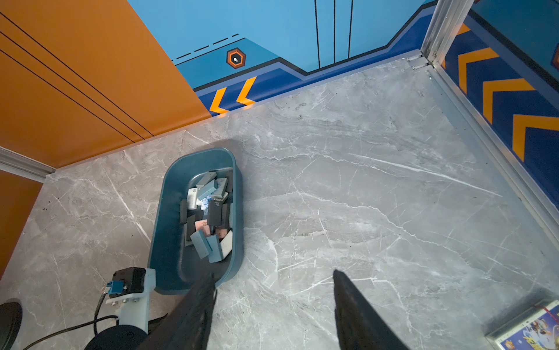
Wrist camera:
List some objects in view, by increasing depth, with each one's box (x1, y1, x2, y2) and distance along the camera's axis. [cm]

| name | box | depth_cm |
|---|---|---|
| light blue rectangular box | [191, 230, 212, 259] | 34.9 |
| light blue rectangular box | [206, 235, 223, 263] | 35.6 |
| black rectangular box | [207, 200, 222, 226] | 37.2 |
| blue plastic bin | [148, 148, 243, 295] | 38.4 |
| black rectangular box | [217, 203, 230, 229] | 38.4 |
| light blue rectangular box | [197, 179, 217, 200] | 40.1 |
| black rectangular box | [179, 199, 188, 224] | 40.9 |
| black rectangular box | [225, 170, 233, 197] | 42.3 |

